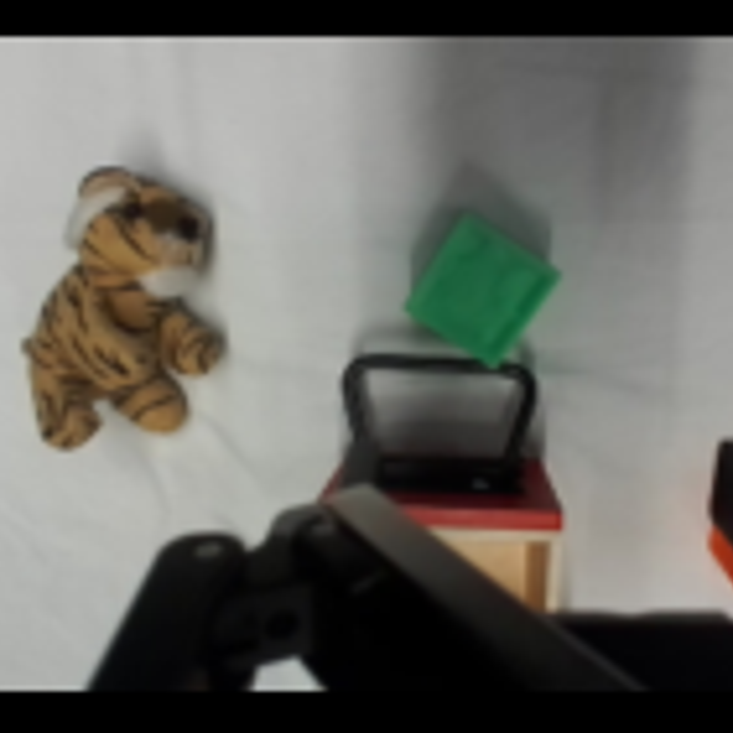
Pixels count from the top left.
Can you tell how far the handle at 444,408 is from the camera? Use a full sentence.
The handle at 444,408 appears at a camera distance of 36.9 cm.

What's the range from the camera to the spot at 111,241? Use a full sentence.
The scene depth at the spot at 111,241 is 31.5 cm.

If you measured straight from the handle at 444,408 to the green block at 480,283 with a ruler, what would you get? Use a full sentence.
The actual distance between the handle at 444,408 and the green block at 480,283 is close to 8.8 cm.

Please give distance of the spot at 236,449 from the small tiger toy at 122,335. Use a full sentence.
The Euclidean distance from the spot at 236,449 to the small tiger toy at 122,335 measures 10.8 cm.

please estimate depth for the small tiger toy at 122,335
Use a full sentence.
Measured from the camera, the small tiger toy at 122,335 is 31.8 cm away.

